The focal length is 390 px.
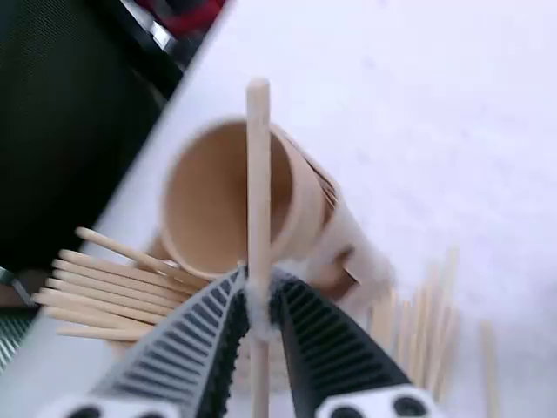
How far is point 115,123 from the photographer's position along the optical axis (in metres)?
0.542

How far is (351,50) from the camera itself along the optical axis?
408mm

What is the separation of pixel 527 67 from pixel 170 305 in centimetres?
34.1

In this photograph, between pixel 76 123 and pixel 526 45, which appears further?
pixel 76 123

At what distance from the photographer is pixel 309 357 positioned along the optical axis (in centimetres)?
9.3

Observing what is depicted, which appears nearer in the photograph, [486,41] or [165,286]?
[165,286]

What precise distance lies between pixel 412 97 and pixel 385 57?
0.055m

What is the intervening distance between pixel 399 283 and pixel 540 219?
0.115m

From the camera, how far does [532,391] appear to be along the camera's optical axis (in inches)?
10.54

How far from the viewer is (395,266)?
0.326 meters

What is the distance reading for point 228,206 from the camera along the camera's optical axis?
225 millimetres

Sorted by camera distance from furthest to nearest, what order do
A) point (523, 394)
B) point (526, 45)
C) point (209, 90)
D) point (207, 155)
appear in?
1. point (209, 90)
2. point (526, 45)
3. point (523, 394)
4. point (207, 155)

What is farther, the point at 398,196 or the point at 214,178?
the point at 398,196

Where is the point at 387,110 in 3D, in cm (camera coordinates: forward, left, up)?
(37.3, -10.3, 9.5)

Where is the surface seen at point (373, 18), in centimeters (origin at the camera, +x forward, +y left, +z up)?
(40.8, -9.8, 19.8)

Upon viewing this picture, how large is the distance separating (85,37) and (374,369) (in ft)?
1.699

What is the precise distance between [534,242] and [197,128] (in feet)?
1.151

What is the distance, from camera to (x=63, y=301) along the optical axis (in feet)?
0.691

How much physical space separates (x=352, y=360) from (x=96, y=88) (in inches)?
20.04

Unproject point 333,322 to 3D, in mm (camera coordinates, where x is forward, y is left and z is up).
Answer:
(102, -14, -29)

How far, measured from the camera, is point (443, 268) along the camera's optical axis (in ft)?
1.026

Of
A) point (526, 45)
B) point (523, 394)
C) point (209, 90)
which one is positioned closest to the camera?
point (523, 394)

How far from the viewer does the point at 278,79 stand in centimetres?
43.4
